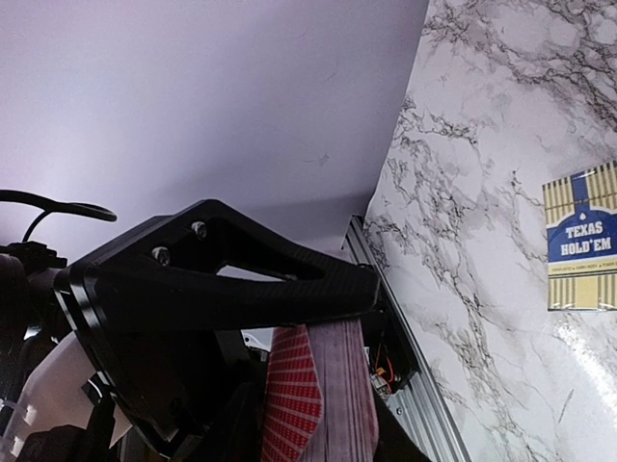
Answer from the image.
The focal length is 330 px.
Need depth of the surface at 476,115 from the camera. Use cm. 29.2 centimeters
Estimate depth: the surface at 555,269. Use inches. 7.0 inches
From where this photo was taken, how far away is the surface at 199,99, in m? 0.456 meters
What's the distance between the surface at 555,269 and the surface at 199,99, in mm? 481 millimeters
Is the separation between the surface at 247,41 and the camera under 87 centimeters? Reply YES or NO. YES
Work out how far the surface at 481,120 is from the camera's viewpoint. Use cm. 28.5 centimeters
